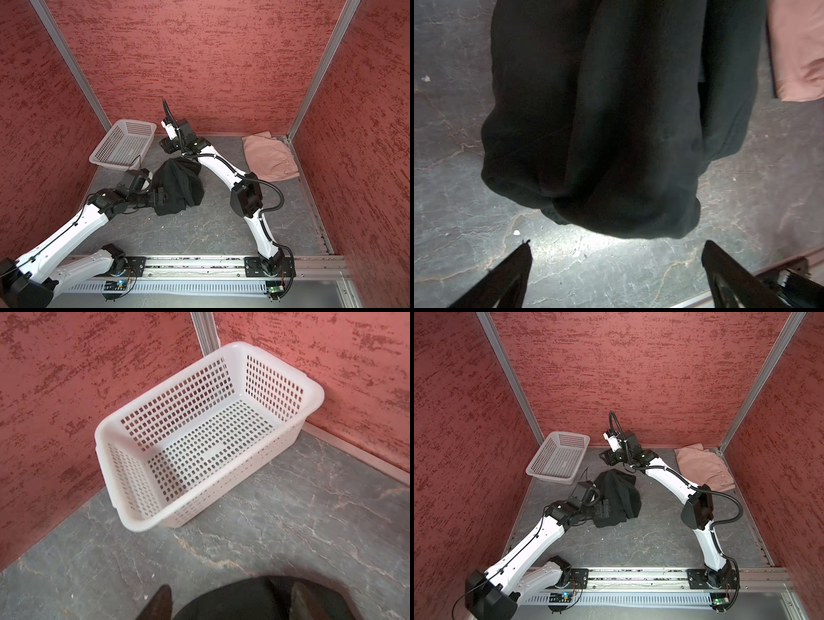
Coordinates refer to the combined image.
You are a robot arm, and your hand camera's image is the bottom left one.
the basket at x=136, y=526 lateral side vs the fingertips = Left.
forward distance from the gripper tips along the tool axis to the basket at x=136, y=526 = 163 mm.
